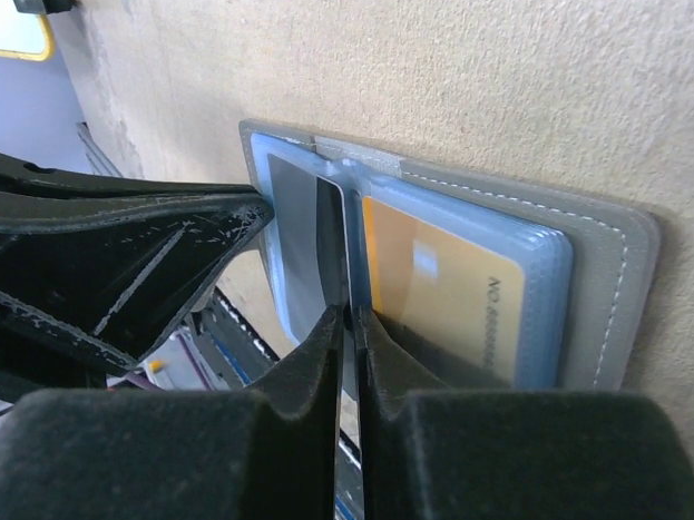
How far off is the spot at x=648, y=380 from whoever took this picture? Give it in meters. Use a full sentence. Along the camera's viewing axis, the spot at x=648, y=380 is 0.08 meters out.
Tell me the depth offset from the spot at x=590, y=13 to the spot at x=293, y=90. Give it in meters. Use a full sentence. Behind the spot at x=590, y=13, at a greater camera distance, sits the spot at x=293, y=90, by 0.08 meters.
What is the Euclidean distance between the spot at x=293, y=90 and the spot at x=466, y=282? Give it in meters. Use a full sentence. The vector from the spot at x=293, y=90 to the spot at x=466, y=282 has a length of 0.09 meters.
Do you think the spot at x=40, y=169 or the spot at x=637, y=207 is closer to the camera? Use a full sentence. The spot at x=40, y=169 and the spot at x=637, y=207 differ in depth, and the closer of them is the spot at x=637, y=207.
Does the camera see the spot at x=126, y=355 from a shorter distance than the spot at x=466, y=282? No
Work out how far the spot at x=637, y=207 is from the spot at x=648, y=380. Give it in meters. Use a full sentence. As the crow flies, the spot at x=637, y=207 to the spot at x=648, y=380 is 0.03 meters.
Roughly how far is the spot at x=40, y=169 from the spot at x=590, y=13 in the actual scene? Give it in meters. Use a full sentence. Measured point to point, the spot at x=40, y=169 and the spot at x=590, y=13 are 0.17 meters apart.
